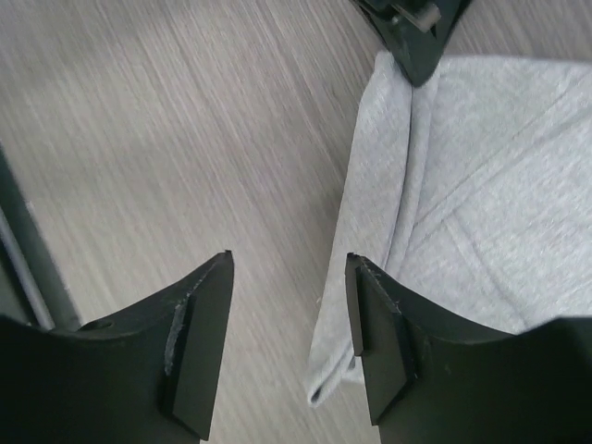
If I'm looking through this camera, how far away is pixel (x=196, y=74)? Report lengths in inches. No need to be exact.
10
What's the depth to pixel (x=355, y=368)? Report lengths in inches. No need to be exact.
10
Distance of pixel (x=393, y=403) from the lens? Report lengths in inches. No need to be exact.
3
Compute the norm of the vector from pixel (x=196, y=74) to pixel (x=355, y=368). Report lengths in inches. No need to be exact.
10
Does pixel (x=141, y=158) sit beyond the 20 in mark from the camera? (Y/N)
N
